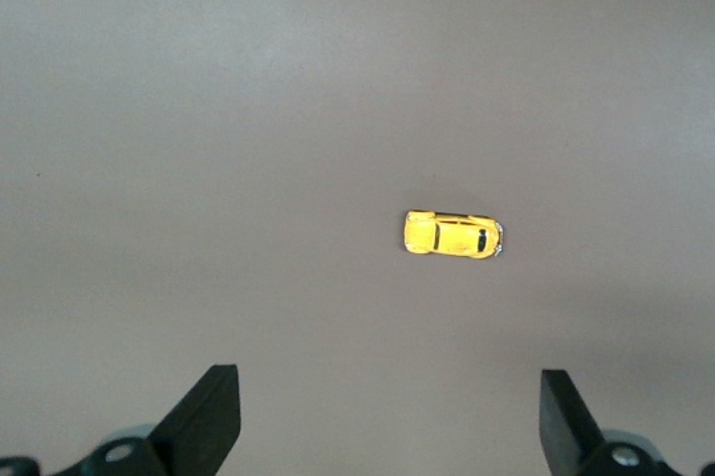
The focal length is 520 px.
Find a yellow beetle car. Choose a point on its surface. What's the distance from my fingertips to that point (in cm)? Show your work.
Where the fingertips would meet: pixel (393, 379), depth ≈ 16.4 cm
Yellow beetle car: pixel (467, 236), depth ≈ 56.1 cm
Forward = object depth - fingertip depth = 56.1 - 16.4 = 39.7 cm
Right of the fingertips ≈ 5.4 cm
Down from the fingertips ≈ -1.2 cm
Straight-line distance = sqrt(forward^2 + right^2 + down^2) = sqrt(39.7^2 + 5.4^2 + (-1.2)^2) = 40.1 cm
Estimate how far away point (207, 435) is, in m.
0.13
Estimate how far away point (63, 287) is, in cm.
62.6
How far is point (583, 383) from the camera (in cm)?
61.0
